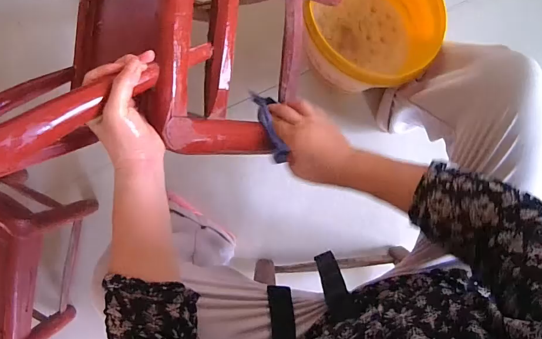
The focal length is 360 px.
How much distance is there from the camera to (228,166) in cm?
80.3

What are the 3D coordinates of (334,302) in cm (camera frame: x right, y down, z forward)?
(8.1, 16.7, 42.7)

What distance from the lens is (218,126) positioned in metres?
0.428

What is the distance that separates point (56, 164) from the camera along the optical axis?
0.812 m

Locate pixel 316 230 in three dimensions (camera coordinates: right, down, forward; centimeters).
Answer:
(10.5, 14.1, 83.2)

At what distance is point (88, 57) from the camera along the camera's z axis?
0.567 meters

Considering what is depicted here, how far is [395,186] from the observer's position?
1.266ft

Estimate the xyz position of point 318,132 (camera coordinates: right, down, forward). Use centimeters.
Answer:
(5.9, -4.5, 44.5)

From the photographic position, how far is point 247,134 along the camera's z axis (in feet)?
1.509

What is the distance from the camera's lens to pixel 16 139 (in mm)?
255

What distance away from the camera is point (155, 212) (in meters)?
0.353

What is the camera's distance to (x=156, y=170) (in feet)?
1.167
